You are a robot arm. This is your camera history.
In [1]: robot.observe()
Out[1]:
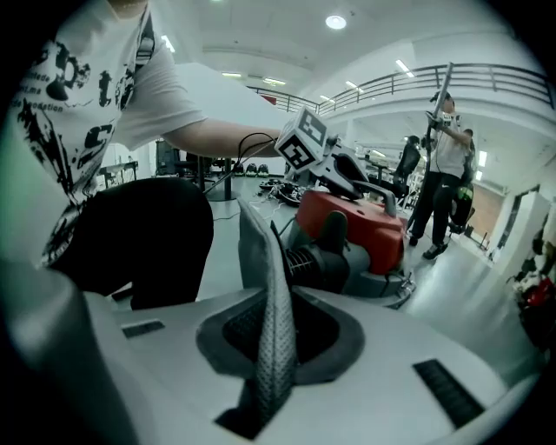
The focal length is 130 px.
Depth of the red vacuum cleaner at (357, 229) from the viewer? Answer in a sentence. The range from the camera to the red vacuum cleaner at (357, 229) is 0.16 m.
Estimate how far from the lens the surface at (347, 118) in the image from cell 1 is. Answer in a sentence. The distance between the lens and the surface at (347, 118) in the image from cell 1 is 3.58 m.
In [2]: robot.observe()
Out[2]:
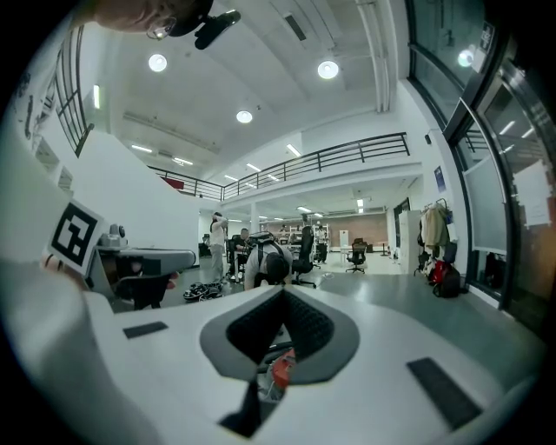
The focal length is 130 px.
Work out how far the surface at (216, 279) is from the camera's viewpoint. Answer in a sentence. The surface at (216, 279) is at a depth of 2.53 m.
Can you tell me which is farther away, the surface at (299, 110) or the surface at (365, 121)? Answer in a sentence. In this photo, of the surface at (299, 110) and the surface at (365, 121), the more distant one is the surface at (299, 110).
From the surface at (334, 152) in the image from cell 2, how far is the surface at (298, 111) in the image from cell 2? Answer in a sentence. The direct distance between the surface at (334, 152) in the image from cell 2 and the surface at (298, 111) in the image from cell 2 works out to 2.15 m.
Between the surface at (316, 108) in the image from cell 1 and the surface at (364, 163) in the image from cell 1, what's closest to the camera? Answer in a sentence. Comparing the surface at (316, 108) in the image from cell 1 and the surface at (364, 163) in the image from cell 1, the smaller distance from the camera belongs to the surface at (364, 163) in the image from cell 1.
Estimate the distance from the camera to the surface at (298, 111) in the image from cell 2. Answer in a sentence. In camera coordinates, the surface at (298, 111) in the image from cell 2 has a depth of 3.94 m.
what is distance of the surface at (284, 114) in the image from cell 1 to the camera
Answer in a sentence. The z-distance from the camera to the surface at (284, 114) in the image from cell 1 is 3.80 m.
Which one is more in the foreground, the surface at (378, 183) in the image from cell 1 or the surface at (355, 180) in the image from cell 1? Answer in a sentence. Of the surface at (378, 183) in the image from cell 1 and the surface at (355, 180) in the image from cell 1, the one in front from the camera's view is the surface at (355, 180) in the image from cell 1.
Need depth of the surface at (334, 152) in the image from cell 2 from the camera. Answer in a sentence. The surface at (334, 152) in the image from cell 2 has a depth from the camera of 3.65 m.
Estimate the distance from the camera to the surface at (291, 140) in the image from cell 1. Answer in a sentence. Along the camera's viewing axis, the surface at (291, 140) in the image from cell 1 is 0.19 m out.
